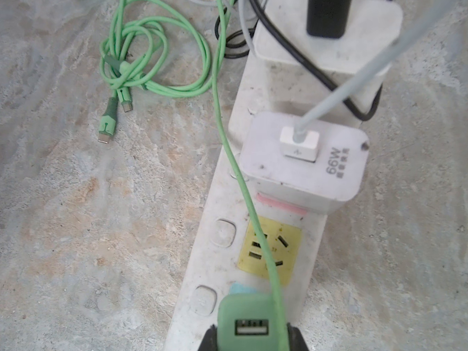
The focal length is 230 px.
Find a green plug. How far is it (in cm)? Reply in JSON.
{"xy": [109, 119], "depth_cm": 20.3}
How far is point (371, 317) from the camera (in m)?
0.162
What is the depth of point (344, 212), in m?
0.170
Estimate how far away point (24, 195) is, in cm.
21.9
